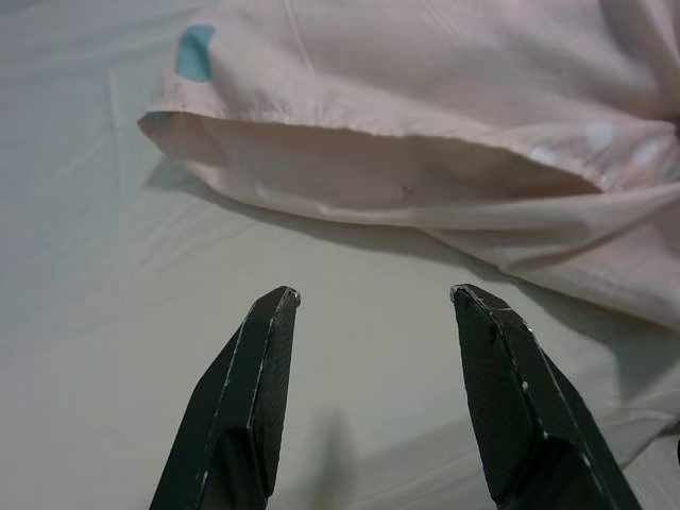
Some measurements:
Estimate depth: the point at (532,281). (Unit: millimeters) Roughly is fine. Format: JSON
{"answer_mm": 223}
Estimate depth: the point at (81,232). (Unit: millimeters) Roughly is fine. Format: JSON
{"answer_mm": 333}
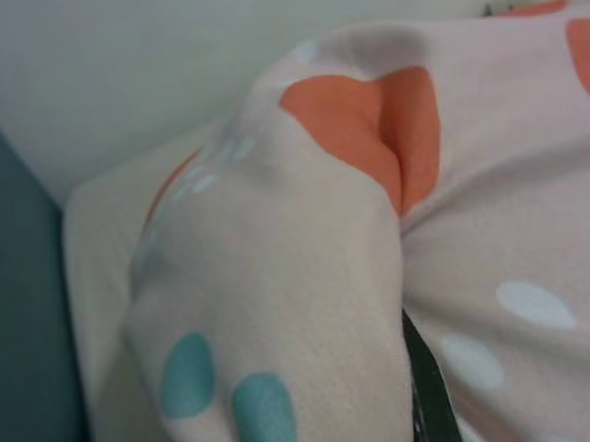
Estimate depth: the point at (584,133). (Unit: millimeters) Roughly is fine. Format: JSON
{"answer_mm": 104}
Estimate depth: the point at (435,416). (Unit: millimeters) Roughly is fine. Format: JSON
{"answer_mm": 63}
